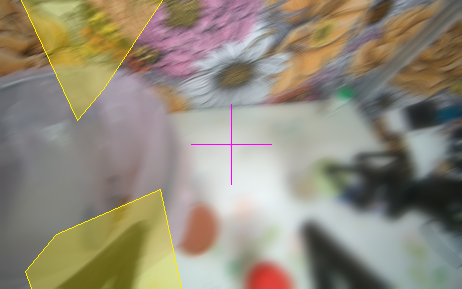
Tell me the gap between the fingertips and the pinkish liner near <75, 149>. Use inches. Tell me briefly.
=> 11.4in.
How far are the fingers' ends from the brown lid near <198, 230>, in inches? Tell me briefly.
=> 9.0in from the fingertips.
